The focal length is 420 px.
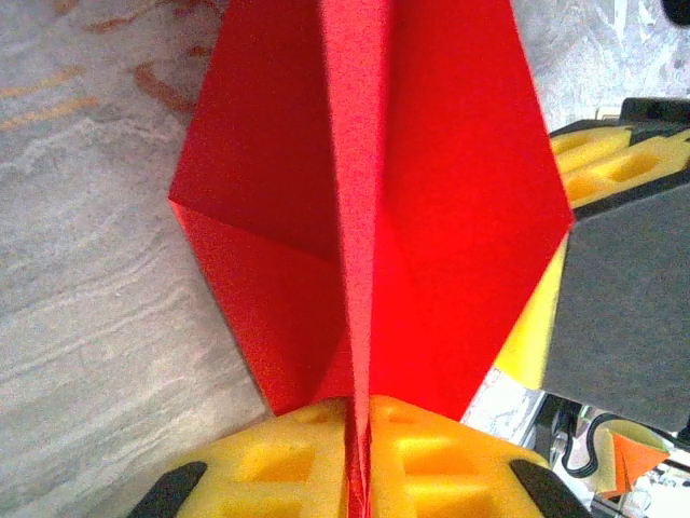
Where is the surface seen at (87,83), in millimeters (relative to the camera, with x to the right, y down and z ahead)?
(-33, -22, 52)

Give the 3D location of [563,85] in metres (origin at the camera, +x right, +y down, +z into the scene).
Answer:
(0.092, -0.075, 0.182)

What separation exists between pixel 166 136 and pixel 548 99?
0.161 metres

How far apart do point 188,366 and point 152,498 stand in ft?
0.070

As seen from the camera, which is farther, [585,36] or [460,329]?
[585,36]

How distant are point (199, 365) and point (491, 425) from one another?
0.576ft

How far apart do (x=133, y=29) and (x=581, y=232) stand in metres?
0.076

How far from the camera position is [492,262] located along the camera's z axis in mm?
79

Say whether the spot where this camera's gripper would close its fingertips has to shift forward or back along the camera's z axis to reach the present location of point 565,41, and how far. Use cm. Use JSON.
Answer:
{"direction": "forward", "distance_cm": 7.9}

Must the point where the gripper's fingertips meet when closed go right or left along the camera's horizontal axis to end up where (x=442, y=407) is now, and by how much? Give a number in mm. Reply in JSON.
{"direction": "right", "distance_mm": 19}

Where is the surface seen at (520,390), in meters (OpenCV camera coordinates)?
(0.095, 0.073, 0.235)

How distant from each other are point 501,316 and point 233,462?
54 mm

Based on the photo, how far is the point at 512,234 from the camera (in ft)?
0.251

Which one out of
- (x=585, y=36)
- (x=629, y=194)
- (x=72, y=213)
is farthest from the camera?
(x=585, y=36)

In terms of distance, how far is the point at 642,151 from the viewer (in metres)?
0.087

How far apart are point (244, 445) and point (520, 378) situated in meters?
0.057

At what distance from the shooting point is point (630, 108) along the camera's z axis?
0.127 m

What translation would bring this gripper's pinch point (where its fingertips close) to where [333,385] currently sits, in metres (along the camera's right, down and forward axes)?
(-0.004, -0.011, -0.013)

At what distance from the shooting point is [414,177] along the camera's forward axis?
0.262ft

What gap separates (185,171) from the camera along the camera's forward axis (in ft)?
0.200

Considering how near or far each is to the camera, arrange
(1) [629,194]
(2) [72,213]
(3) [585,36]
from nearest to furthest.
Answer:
(2) [72,213], (1) [629,194], (3) [585,36]

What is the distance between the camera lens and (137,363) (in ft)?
0.213

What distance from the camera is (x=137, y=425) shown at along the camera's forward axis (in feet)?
0.220

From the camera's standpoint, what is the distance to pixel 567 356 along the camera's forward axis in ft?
0.279

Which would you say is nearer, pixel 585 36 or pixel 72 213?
pixel 72 213

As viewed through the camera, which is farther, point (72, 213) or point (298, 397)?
point (298, 397)

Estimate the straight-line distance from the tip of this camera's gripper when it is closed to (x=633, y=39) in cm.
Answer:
29.2
